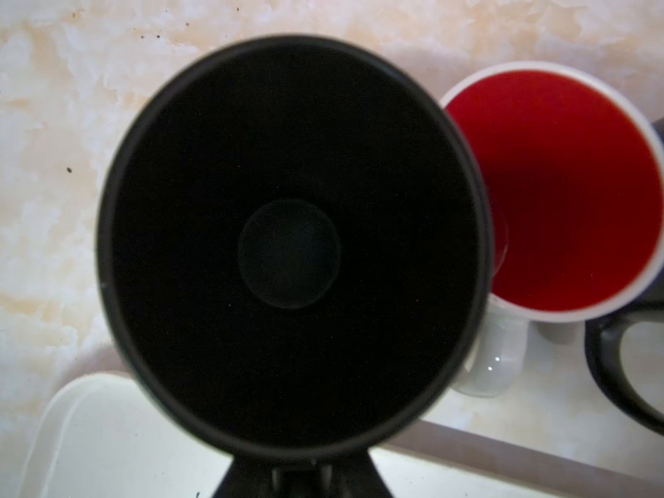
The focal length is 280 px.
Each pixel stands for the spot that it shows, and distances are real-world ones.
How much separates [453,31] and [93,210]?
0.27 meters

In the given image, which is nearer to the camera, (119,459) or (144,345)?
(144,345)

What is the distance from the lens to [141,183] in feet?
0.20

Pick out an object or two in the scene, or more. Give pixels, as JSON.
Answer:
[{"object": "red-lined mug", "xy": [556, 194]}]

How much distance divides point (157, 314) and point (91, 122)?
190 millimetres

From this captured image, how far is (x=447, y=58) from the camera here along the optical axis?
198mm

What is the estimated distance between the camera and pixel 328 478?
0.194 feet

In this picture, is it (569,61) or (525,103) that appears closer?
(525,103)

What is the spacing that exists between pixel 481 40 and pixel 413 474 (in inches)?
10.20

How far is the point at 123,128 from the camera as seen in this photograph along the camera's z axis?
0.568ft

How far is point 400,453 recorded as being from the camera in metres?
0.16

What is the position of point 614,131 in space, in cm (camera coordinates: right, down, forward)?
(9.8, -3.9, 10.9)

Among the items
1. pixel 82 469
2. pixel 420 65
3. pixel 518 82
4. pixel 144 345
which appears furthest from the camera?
pixel 420 65

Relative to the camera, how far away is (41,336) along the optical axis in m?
0.15

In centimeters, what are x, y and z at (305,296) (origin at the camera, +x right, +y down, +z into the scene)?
(-1.5, 2.4, 15.0)

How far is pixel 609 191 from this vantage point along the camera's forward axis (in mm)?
115

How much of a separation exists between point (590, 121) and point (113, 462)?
26.7cm

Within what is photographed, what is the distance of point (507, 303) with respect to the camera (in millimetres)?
96
